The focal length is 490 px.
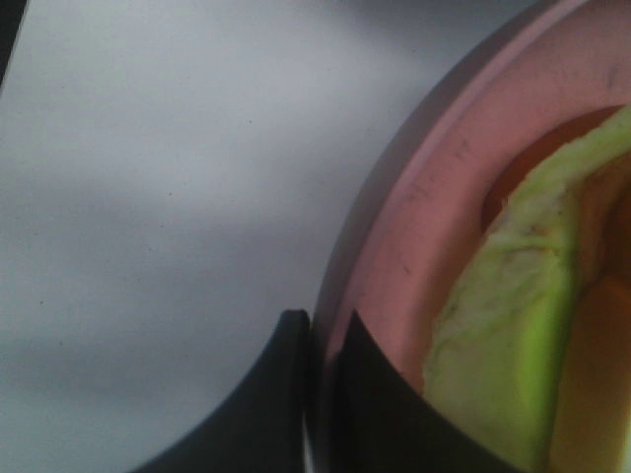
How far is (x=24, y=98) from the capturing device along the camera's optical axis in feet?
0.639

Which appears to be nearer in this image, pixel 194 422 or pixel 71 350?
pixel 71 350

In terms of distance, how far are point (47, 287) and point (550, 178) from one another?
203mm

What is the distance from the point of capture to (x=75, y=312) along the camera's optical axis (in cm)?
22.4

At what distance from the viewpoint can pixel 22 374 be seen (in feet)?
0.729

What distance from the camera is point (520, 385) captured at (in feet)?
0.365

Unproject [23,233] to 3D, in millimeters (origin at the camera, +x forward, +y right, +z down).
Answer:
(207, -122, 6)

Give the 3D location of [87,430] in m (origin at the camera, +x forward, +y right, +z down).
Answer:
(0.240, -0.110, 0.103)

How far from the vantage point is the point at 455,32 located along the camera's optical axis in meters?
0.259

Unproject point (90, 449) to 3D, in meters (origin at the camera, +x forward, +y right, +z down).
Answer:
(0.243, -0.110, 0.114)

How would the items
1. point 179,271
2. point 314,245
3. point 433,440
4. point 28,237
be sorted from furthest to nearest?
1. point 314,245
2. point 179,271
3. point 28,237
4. point 433,440

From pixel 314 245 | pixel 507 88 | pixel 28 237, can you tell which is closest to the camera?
pixel 507 88

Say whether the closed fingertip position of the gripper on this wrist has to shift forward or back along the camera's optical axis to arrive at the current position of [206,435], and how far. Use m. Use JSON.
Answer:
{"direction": "back", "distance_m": 0.053}

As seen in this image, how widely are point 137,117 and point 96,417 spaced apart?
0.476 feet

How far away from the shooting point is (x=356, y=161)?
0.841ft

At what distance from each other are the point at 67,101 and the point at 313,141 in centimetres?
10.8

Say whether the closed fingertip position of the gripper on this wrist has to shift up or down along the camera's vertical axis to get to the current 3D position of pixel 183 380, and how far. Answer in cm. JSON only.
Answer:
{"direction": "down", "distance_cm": 5.2}

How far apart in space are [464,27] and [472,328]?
19.6cm

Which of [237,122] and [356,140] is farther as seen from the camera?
[356,140]

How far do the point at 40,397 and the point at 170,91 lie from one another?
0.497 ft

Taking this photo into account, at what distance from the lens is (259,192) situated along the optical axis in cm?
24.1

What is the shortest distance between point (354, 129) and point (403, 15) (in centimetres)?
6.0

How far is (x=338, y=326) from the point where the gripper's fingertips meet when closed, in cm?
2.1

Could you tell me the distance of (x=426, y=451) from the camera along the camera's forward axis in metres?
0.064

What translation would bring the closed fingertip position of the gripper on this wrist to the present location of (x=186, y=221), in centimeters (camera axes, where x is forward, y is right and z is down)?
(11.0, -6.0, -3.0)

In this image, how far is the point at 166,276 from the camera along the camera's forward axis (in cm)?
23.4
